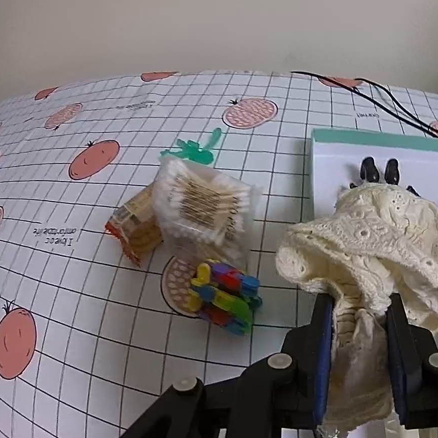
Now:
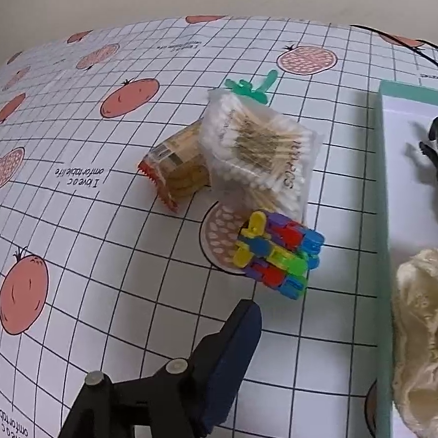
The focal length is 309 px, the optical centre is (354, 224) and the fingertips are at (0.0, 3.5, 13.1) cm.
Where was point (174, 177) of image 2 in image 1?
[135, 236]
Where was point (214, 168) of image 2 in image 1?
[165, 228]
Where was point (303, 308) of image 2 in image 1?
[251, 343]
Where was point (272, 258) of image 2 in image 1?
[217, 302]
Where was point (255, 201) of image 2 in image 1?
[204, 253]
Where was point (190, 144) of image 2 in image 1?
[146, 205]
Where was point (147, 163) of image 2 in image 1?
[112, 224]
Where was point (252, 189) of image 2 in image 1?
[199, 243]
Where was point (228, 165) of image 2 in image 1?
[176, 224]
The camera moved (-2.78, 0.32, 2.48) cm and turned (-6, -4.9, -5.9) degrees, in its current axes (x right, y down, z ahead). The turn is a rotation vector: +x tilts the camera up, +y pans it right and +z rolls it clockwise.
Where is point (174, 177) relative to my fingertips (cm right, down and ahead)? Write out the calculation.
In image 1: (135, 236)
Lens distortion: too large to triangulate
Depth by eye ≈ 17.0 cm
Right of the camera ≈ -11.4 cm
Down from the camera ≈ -2.9 cm
Offset = (right, down, depth) - fingertips = (-11.4, -2.9, 17.0) - (0.0, 3.5, 13.1) = (-11.4, -6.4, 3.9) cm
If I closed now, would that point be between the fingertips? no
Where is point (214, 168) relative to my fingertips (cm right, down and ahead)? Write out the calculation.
In image 1: (165, 228)
Lens distortion: too large to triangulate
Depth by eye ≈ 15.3 cm
Right of the camera ≈ -7.6 cm
Down from the camera ≈ -3.0 cm
Offset = (right, down, depth) - fingertips = (-7.6, -3.0, 15.3) - (0.0, 3.5, 13.1) = (-7.6, -6.5, 2.2) cm
If I closed now, would that point be between the fingertips? no
